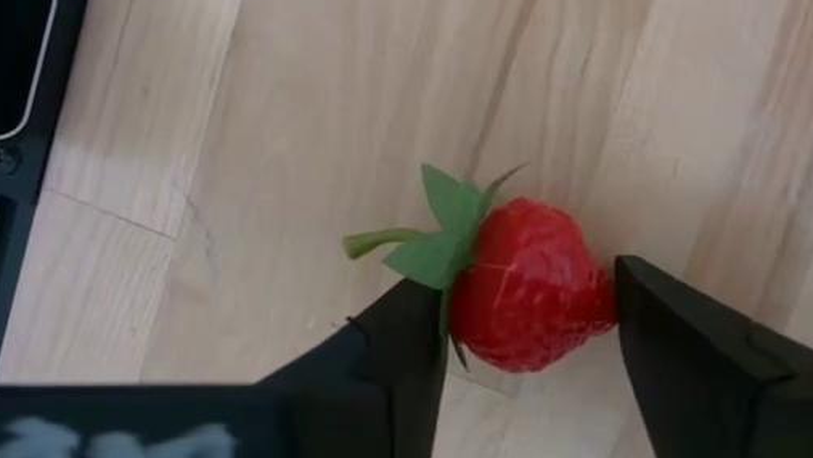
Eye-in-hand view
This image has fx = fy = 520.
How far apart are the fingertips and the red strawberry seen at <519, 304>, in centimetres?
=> 2.2 cm
